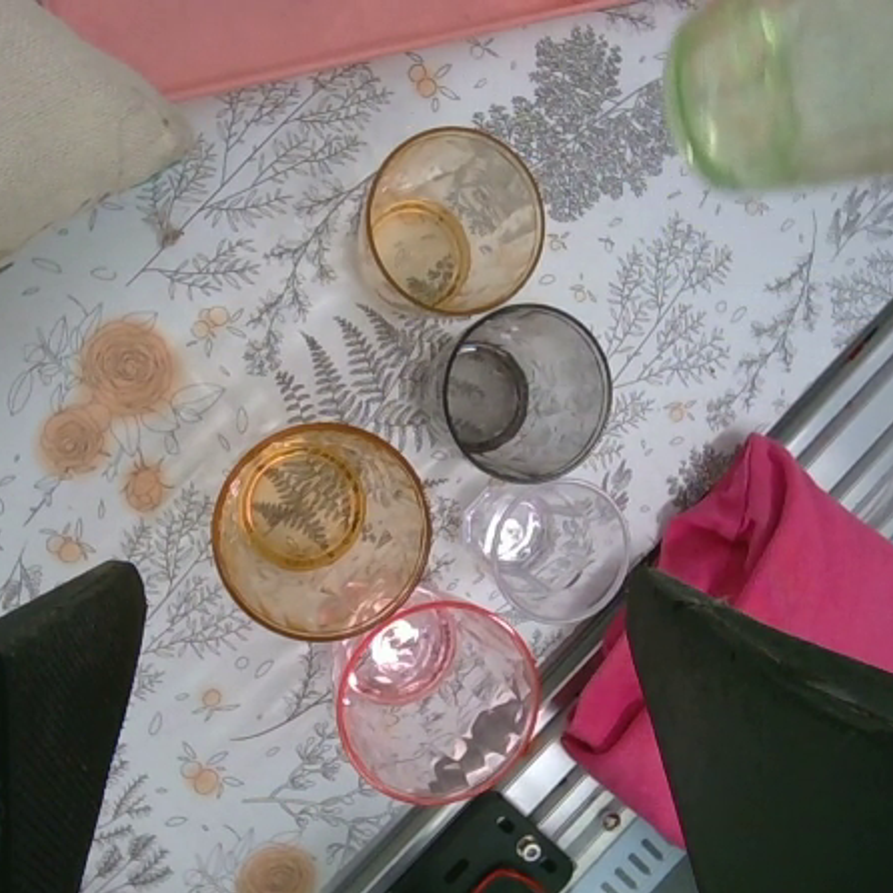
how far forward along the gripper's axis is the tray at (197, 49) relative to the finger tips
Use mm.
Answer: About 295 millimetres, forward only.
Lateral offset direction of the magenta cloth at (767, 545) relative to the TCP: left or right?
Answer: For the magenta cloth at (767, 545), it's right.
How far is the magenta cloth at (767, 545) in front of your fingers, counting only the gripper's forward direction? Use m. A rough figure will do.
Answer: About 0.14 metres, forward only.
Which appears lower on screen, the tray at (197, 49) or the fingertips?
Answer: In the photo, the fingertips appear lower than the tray at (197, 49).
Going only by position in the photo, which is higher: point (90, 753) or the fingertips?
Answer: The fingertips are higher in the photo.
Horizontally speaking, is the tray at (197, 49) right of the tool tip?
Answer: no
